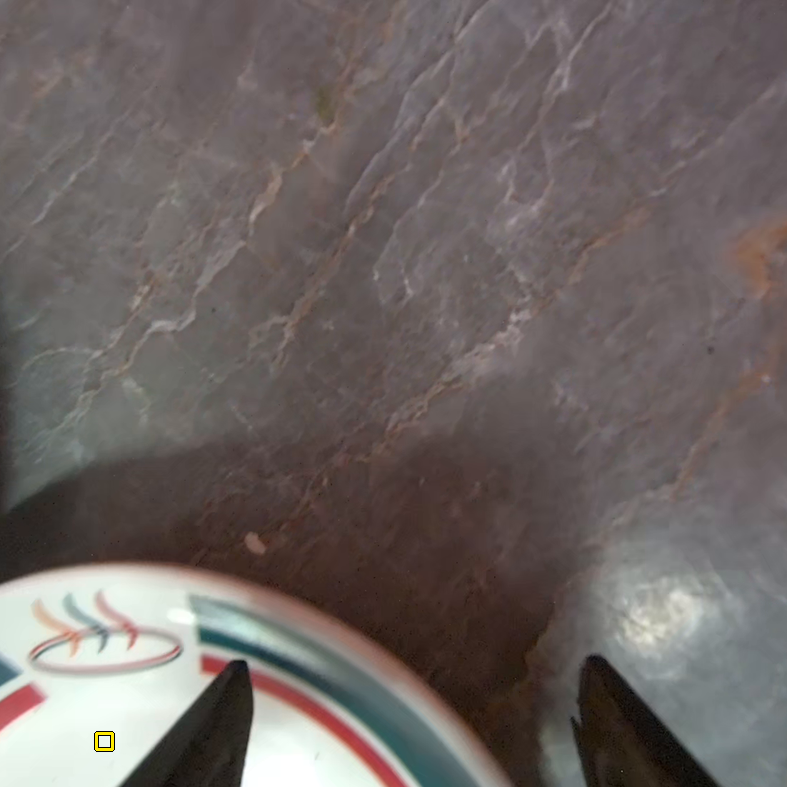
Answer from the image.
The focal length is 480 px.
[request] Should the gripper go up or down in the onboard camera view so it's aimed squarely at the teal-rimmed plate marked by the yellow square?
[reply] down
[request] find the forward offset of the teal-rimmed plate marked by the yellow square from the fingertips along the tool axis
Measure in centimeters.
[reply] 1.0
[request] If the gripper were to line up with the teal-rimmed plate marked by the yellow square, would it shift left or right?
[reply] left
